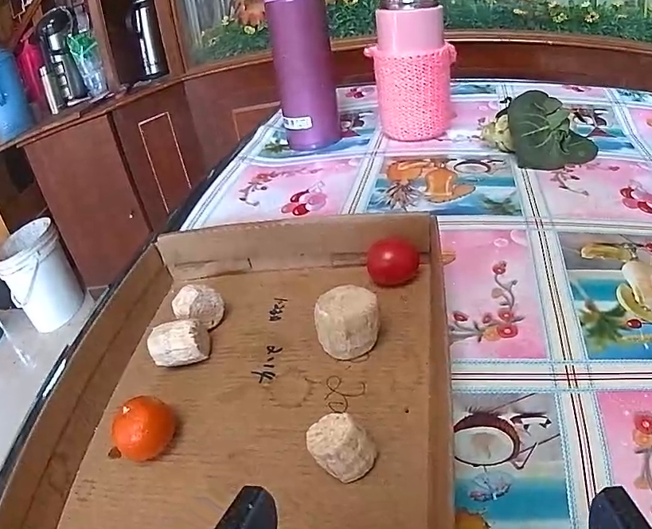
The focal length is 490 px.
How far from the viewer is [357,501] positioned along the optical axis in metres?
0.190

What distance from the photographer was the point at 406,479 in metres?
0.195

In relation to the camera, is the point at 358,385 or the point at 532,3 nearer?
the point at 358,385

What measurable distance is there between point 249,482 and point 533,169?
36.8 centimetres

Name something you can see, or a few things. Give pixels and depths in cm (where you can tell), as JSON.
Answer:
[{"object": "cardboard tray", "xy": [437, 461]}, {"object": "tomato", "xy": [393, 260], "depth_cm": 29.7}]

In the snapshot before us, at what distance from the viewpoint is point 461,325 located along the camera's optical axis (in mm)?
273

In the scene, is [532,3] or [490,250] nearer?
[490,250]

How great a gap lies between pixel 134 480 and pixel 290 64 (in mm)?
425

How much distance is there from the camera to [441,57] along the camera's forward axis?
464 millimetres

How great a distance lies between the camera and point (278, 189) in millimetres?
472

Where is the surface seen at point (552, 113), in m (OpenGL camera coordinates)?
(0.214, 0.160, -0.437)

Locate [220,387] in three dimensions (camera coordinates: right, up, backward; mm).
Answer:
(-60, -65, -262)

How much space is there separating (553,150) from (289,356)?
1.044 feet

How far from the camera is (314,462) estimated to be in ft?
0.691

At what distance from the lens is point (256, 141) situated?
0.574m

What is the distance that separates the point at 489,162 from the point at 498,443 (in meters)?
0.314

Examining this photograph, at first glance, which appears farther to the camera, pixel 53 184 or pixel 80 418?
pixel 53 184

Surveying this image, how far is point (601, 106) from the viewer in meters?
0.531
